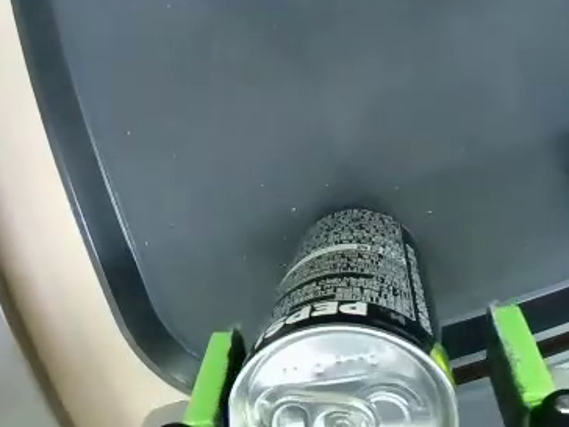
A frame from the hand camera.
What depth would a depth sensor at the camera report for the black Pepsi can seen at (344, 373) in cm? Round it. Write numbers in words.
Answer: twelve centimetres
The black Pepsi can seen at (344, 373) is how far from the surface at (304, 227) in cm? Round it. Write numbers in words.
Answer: twelve centimetres
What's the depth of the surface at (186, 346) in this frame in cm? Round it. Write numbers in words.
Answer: twenty-five centimetres
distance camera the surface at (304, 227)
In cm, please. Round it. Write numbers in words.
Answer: twenty-three centimetres
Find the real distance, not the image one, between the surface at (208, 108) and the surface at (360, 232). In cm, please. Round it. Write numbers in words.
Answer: eight centimetres
